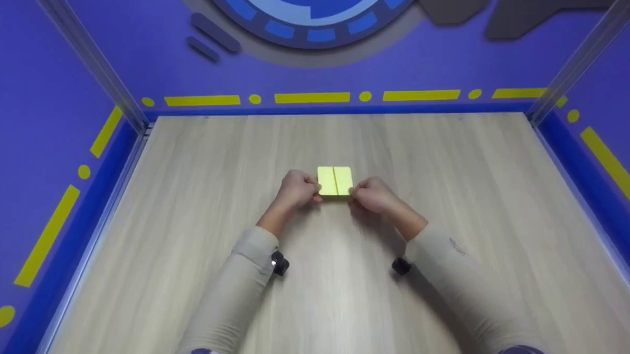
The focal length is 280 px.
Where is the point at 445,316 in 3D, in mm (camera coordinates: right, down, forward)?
(246, 265, 533)

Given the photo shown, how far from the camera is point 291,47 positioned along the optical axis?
0.687 meters

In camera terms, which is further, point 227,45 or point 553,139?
point 553,139

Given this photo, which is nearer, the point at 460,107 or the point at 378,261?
the point at 378,261

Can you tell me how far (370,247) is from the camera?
2.018ft

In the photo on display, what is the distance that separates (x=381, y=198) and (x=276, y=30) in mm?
456

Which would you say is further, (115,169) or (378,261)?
(115,169)

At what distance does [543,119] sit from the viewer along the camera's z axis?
83.9 cm

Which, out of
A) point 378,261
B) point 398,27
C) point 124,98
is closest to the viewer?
point 378,261

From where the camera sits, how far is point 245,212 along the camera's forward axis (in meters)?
0.665

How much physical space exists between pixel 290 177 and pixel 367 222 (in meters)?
0.209

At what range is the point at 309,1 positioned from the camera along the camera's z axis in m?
0.607

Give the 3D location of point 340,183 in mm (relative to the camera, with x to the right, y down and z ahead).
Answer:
(61, 15, 661)

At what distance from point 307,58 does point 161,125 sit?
480mm

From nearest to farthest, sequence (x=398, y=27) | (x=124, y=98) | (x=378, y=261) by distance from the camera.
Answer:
(x=378, y=261)
(x=398, y=27)
(x=124, y=98)

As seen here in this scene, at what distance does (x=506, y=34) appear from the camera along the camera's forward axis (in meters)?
0.668

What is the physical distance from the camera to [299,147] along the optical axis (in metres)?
0.776

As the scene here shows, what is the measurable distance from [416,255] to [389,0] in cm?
53.8

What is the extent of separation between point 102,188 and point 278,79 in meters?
0.553

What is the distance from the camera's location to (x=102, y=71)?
0.699 meters

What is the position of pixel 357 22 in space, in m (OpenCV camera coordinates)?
(0.097, -0.357, 0.644)

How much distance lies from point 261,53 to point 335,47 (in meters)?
0.187

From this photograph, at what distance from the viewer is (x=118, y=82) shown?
742 mm
